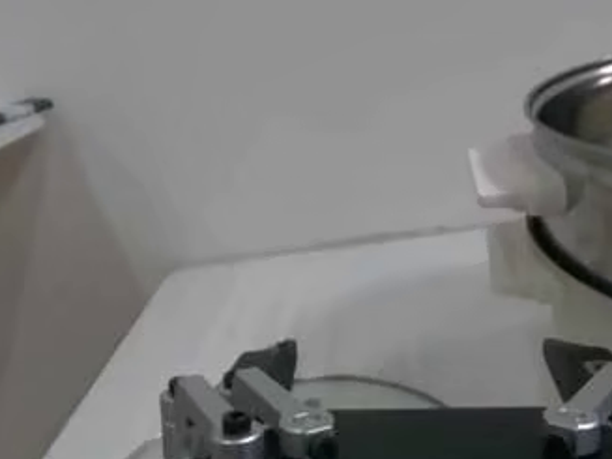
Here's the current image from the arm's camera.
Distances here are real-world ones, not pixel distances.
The distance of the point at (130, 371) from the point at (510, 285) is about 38 cm.
The point at (51, 141) sits 73 cm from the camera.
The distance from the camera to the point at (15, 416) is 89 cm.
From the camera's viewpoint, the farther of the point at (425, 133) and the point at (405, 360) is the point at (425, 133).
The point at (130, 371) has a depth from the camera of 58 cm.
For the point at (401, 154) versus the point at (510, 285), closer to the camera is the point at (510, 285).
In the real scene, the point at (405, 360) and the point at (401, 154) are separated by 26 cm, point to point.
